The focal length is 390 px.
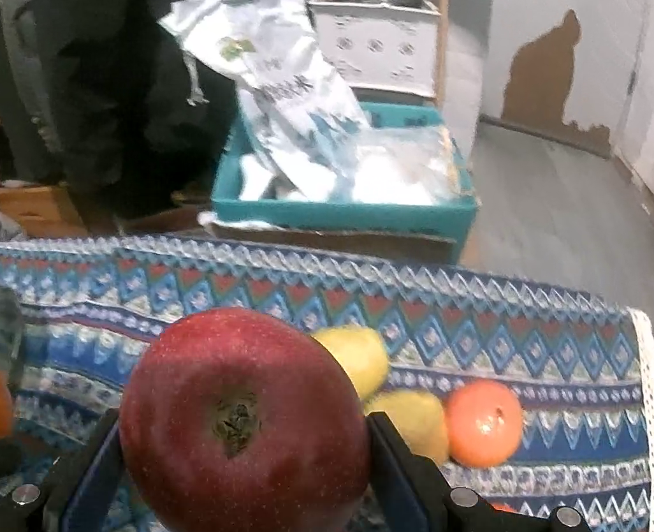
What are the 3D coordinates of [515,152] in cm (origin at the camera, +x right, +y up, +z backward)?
(72.4, 43.8, -132.7)

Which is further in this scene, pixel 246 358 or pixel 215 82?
pixel 215 82

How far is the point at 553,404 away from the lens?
11.81 inches

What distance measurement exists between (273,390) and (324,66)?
0.607m

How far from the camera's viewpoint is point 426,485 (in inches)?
2.94

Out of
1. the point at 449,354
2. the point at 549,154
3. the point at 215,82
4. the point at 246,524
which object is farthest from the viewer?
the point at 549,154

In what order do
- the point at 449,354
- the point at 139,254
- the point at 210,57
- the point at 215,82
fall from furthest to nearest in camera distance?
the point at 215,82
the point at 210,57
the point at 139,254
the point at 449,354

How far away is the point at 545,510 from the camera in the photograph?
236 mm

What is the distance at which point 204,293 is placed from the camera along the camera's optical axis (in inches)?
14.21

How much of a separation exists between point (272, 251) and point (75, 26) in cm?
44.3

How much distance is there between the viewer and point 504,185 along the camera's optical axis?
117.1 centimetres

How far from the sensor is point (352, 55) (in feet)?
2.073

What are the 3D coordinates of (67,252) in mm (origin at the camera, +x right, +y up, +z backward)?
(-306, 24, -398)

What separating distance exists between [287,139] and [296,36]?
0.565 ft

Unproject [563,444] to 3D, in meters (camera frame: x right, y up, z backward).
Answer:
(0.216, -0.142, -0.274)

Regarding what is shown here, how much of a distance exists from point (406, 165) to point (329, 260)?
0.729 feet

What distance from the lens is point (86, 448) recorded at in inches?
2.89

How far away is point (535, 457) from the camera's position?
27.1cm

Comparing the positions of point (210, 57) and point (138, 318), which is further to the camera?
point (210, 57)

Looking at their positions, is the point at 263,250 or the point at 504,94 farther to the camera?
the point at 504,94

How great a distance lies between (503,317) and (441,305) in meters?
0.064

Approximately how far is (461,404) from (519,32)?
1486mm

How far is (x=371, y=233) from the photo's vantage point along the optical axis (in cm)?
51.1
